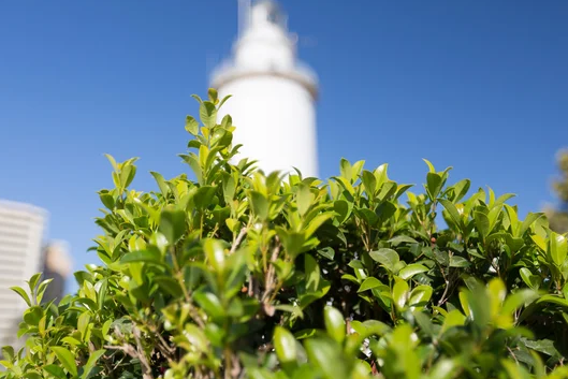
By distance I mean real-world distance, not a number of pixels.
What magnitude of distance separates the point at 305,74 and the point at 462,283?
1990 centimetres

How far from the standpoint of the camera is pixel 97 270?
66.3 inches

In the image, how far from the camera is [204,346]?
3.20 feet

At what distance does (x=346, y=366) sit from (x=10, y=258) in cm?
8867

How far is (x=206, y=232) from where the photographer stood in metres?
1.54

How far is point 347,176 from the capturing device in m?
1.62

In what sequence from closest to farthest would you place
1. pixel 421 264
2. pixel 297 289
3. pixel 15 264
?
pixel 297 289 → pixel 421 264 → pixel 15 264

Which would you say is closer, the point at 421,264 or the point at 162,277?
the point at 162,277

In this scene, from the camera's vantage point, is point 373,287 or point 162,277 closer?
point 162,277

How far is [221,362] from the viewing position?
101cm

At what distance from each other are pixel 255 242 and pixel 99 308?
644 mm

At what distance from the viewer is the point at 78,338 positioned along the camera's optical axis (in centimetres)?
143

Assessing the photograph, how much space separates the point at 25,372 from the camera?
154 cm

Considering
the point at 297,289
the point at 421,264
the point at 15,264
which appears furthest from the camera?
the point at 15,264

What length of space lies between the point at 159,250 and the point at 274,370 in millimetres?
373

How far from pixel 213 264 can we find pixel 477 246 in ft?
3.44

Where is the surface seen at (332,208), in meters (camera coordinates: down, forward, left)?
(0.06, 1.53, -0.16)

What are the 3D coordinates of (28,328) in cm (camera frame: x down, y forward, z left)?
(45, 158, 84)

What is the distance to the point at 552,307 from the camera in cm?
141

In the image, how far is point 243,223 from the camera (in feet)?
4.73

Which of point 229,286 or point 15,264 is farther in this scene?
point 15,264

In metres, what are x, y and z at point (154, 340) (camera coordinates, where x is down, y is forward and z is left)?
(0.40, 1.26, 0.34)

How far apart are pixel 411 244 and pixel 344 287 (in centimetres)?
27
